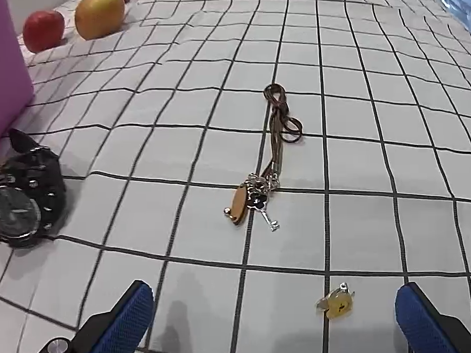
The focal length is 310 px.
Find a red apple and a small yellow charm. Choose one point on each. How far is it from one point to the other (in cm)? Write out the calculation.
Red apple: pixel (44, 30), depth ≈ 29.1 cm
Small yellow charm: pixel (337, 302), depth ≈ 12.6 cm
Difference in the image plane ≈ 45.6 cm
Depth difference = 29.1 - 12.6 = 16.5 cm
Total distance = sqrt(difference in the image plane^2 + depth difference^2) = sqrt(45.6^2 + 16.5^2) = 48.5 cm
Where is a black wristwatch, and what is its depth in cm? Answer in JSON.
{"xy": [19, 204], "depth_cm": 12.4}
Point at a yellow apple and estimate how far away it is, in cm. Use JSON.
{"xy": [99, 14], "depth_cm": 28.4}
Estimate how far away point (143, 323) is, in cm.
9.8
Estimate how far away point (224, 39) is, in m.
0.282
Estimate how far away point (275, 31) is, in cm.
29.4
